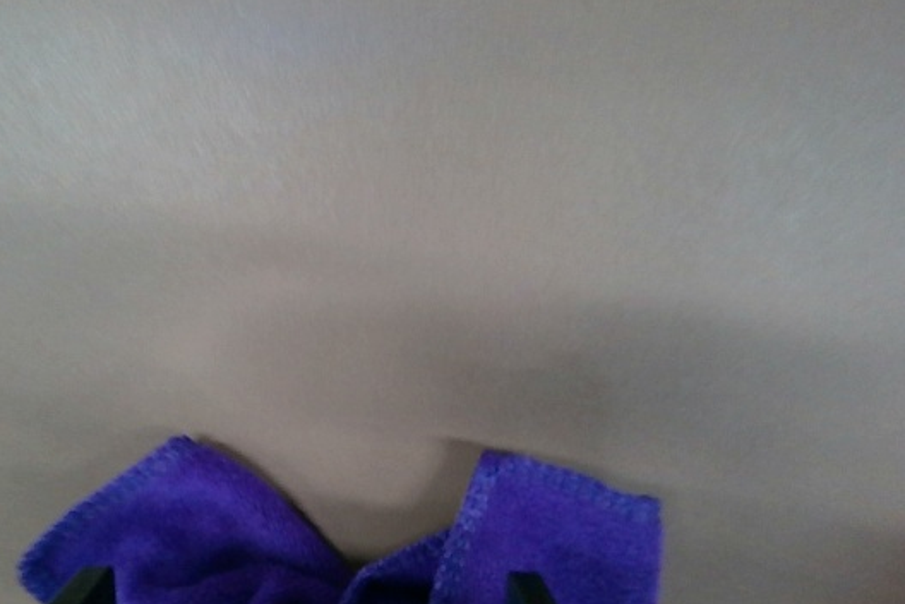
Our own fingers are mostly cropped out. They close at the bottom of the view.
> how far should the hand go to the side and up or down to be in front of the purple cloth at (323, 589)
0.1 cm right, then 0.4 cm down
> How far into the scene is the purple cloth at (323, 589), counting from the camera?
16.9 cm
